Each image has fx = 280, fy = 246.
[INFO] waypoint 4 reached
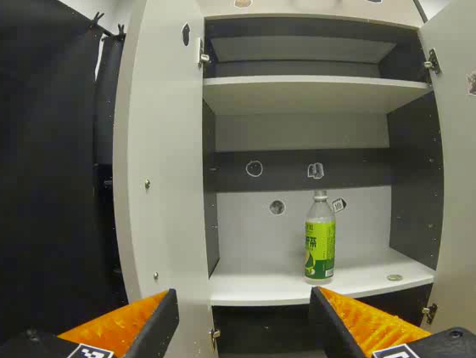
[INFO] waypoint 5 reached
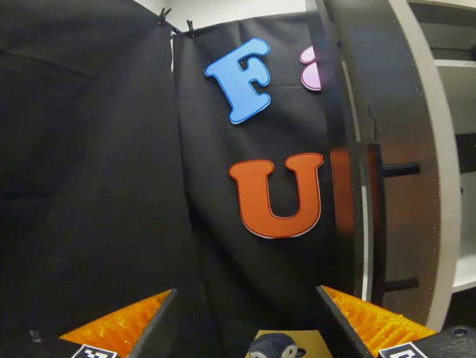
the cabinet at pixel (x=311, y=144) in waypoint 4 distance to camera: 69.3 cm
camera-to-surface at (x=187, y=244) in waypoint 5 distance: 100.1 cm
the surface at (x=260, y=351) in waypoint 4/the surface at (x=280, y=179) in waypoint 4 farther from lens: the surface at (x=280, y=179) in waypoint 4
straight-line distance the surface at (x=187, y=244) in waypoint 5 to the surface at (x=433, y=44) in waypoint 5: 111.7 cm
